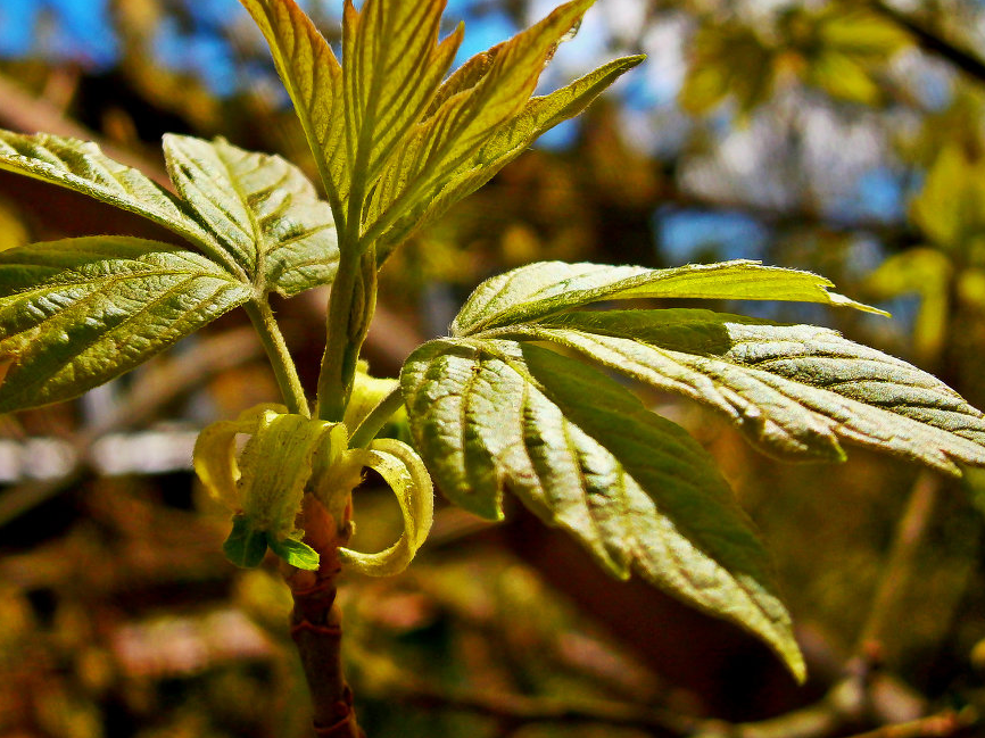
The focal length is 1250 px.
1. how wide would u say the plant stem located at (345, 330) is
0.004 m.
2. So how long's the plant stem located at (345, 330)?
0.016 m.
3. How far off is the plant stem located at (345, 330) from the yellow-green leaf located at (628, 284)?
0.027 m.
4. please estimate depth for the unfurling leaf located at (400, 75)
0.108 m.
